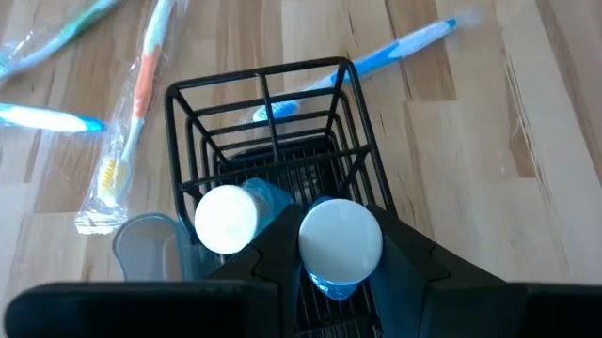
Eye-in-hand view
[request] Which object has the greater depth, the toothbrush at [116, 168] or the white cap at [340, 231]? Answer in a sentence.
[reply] Out of the toothbrush at [116, 168] and the white cap at [340, 231], the one further from the camera is the toothbrush.
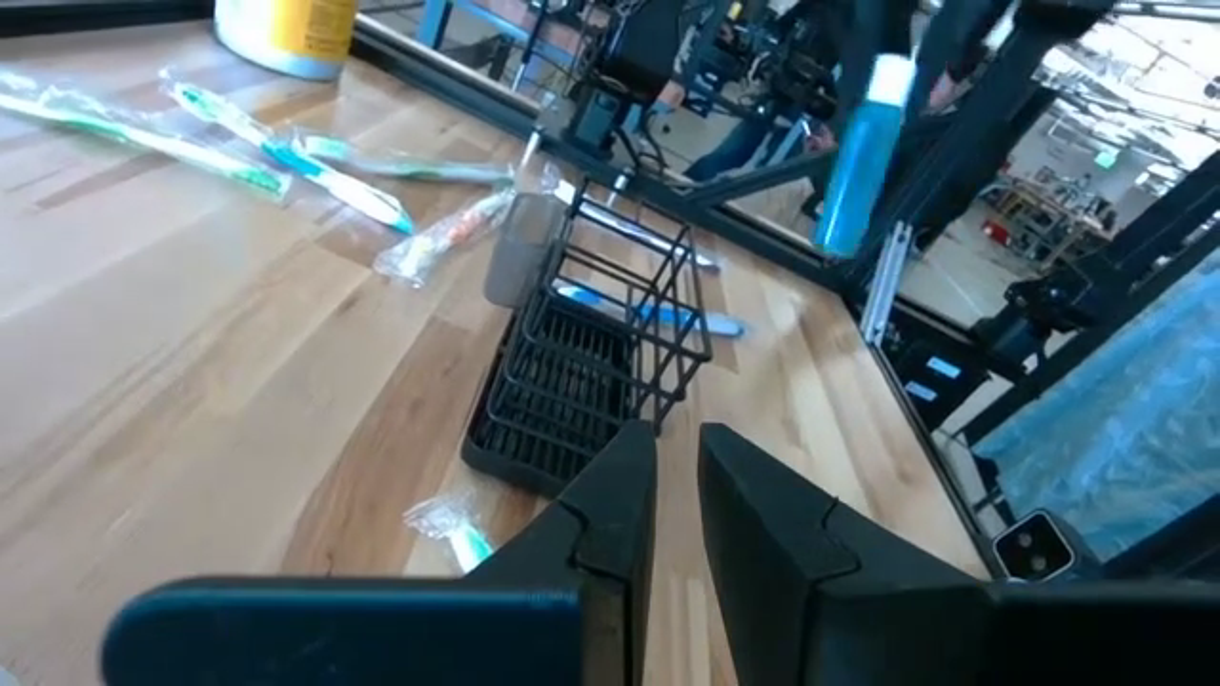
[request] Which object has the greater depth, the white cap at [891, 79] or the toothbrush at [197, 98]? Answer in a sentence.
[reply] Out of the white cap at [891, 79] and the toothbrush at [197, 98], the one further from the camera is the toothbrush.
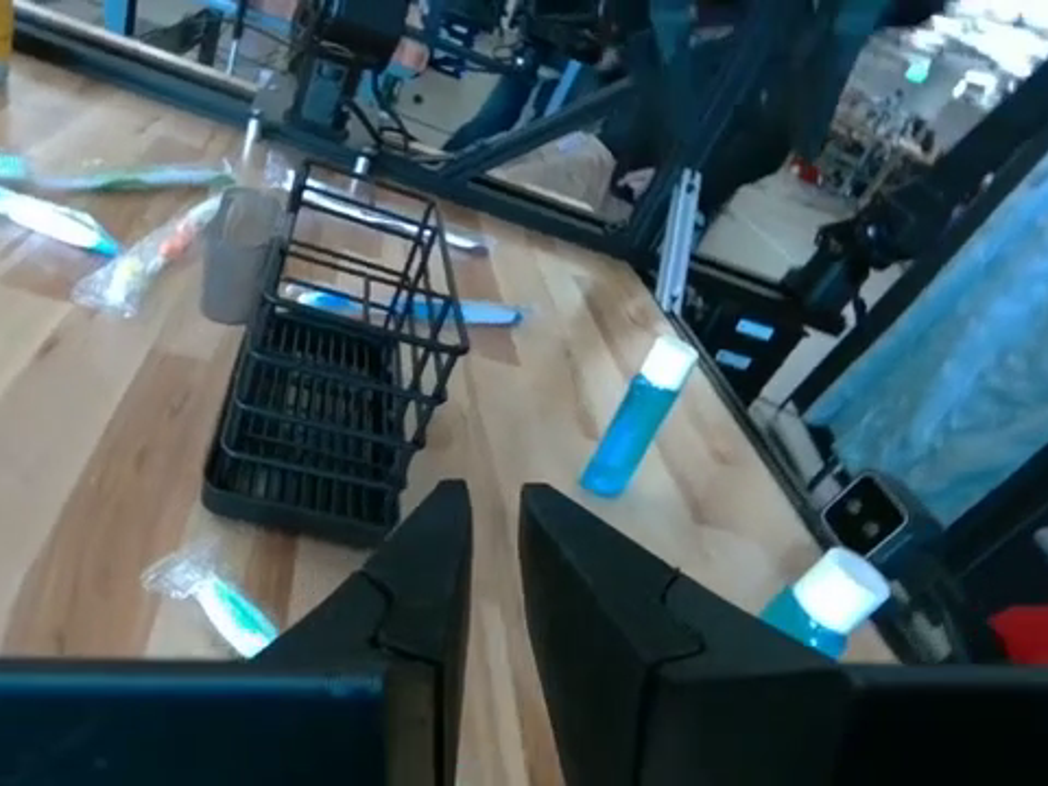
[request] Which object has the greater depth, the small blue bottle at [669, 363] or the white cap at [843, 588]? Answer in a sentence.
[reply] Out of the small blue bottle at [669, 363] and the white cap at [843, 588], the one further from the camera is the small blue bottle.
